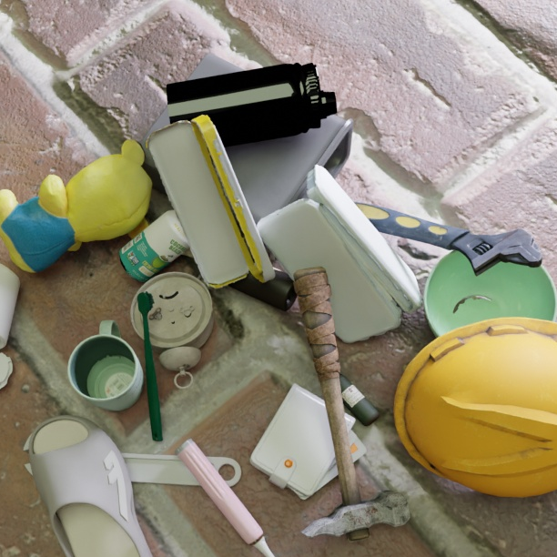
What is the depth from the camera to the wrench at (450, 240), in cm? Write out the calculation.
Opposite edges: (372, 224), (541, 253)
Actual size across the line of sight ≈ 20.7 cm
Size in the image = √((541 - 372)² + (253 - 224)²) = 171 px
Focal length ≈ 840 px
Distance = focal length × actual size / size in the image = 840 × 20.7 / 171 = 101.7 cm
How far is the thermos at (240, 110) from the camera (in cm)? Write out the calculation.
Opposite edges: (168, 121), (334, 93)
Actual size across the line of sight ≈ 20.4 cm
Size in the image = √((334 - 168)² + (121 - 93)²) = 168 px
Distance = focal length × actual size / size in the image = 840 × 20.4 / 168 = 102.0 cm
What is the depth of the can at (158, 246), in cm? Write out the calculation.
Opposite edges: (122, 266), (183, 229)
Actual size across the line of sight ≈ 9.2 cm
Size in the image = √((183 - 122)² + (266 - 229)²) = 71 px
Distance = focal length × actual size / size in the image = 840 × 9.2 / 71 = 108.8 cm
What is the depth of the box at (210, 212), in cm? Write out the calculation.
Opposite edges: (172, 123), (240, 280)
Actual size across the line of sight ≈ 20.4 cm
Size in the image = √((240 - 172)² + (280 - 123)²) = 171 px
Distance = focal length × actual size / size in the image = 840 × 20.4 / 171 = 100.2 cm
